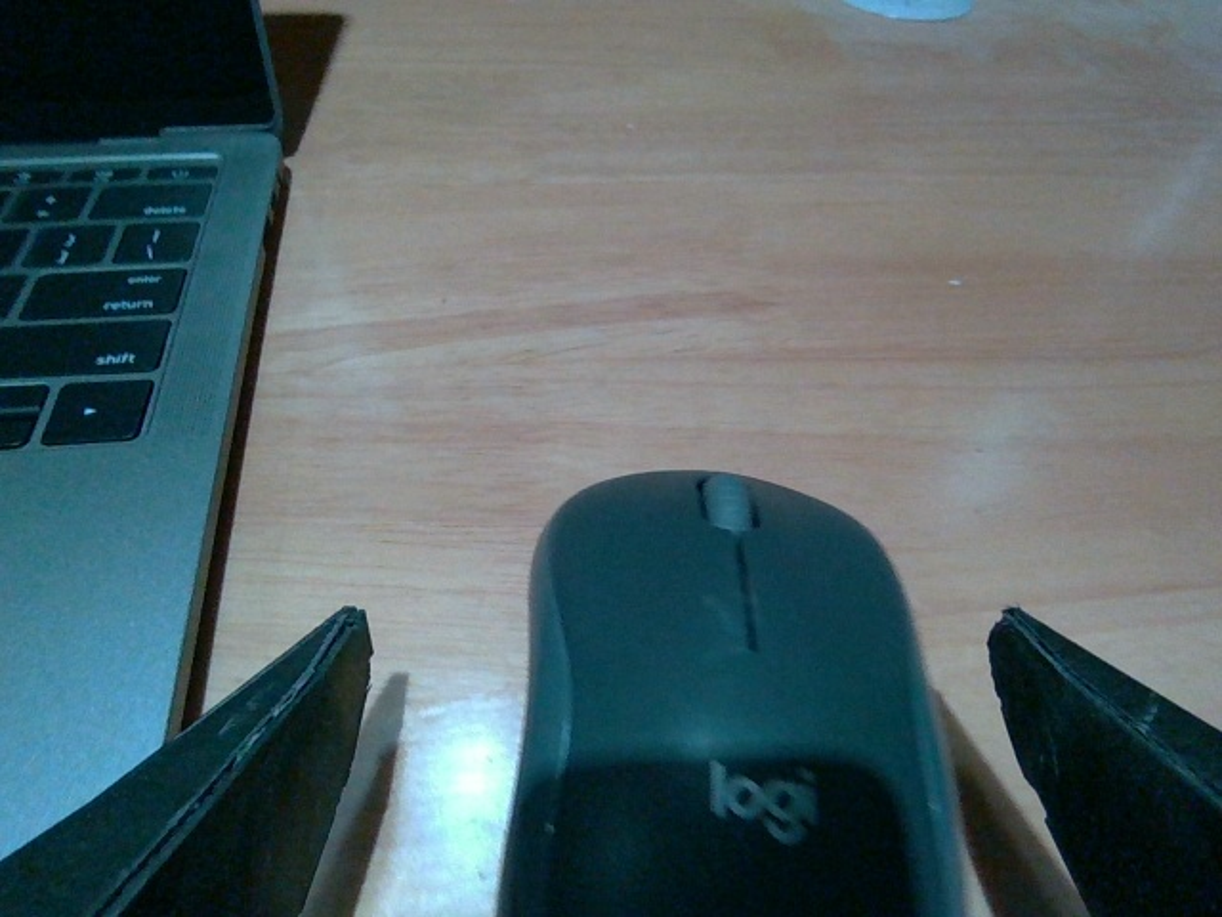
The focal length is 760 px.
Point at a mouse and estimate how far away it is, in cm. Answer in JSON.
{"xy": [736, 749], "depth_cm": 8.1}
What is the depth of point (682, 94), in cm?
27.0
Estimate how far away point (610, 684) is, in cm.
8.8
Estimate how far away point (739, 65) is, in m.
0.287
